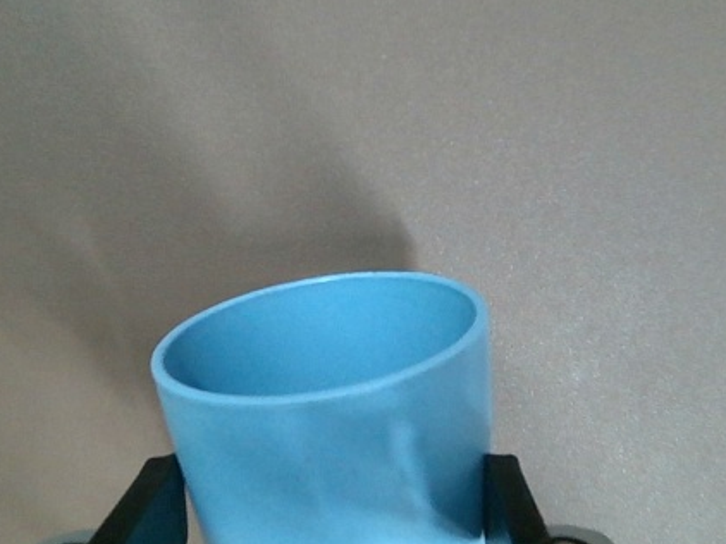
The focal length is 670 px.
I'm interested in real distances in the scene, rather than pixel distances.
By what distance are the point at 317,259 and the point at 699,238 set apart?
11.2cm

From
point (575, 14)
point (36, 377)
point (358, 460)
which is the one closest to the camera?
point (358, 460)

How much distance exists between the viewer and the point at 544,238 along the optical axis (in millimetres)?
193

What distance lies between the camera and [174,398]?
5.38 inches

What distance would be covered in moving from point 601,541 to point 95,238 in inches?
6.40

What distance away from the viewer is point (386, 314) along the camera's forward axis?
18.5 cm

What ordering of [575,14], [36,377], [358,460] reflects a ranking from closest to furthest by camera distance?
[358,460] < [575,14] < [36,377]

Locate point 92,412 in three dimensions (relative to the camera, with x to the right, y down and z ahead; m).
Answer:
(-0.081, 0.042, 0.203)

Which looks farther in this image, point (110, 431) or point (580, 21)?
point (110, 431)

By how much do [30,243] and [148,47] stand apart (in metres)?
0.07

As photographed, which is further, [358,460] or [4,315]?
[4,315]

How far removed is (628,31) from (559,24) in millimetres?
20

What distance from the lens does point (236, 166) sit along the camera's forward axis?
0.19m

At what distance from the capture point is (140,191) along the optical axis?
190 mm

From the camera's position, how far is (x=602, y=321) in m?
0.20

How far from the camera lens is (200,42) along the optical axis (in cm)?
18.2

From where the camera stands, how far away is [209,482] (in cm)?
14.1

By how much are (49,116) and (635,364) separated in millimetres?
185

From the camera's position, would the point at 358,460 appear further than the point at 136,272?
No

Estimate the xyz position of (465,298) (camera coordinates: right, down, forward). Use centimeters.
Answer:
(2.5, 0.6, 16.6)

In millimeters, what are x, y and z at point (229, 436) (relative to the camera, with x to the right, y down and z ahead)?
(-26, 32, 132)

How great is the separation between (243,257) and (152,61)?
6.0 centimetres

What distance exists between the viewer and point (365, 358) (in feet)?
0.62
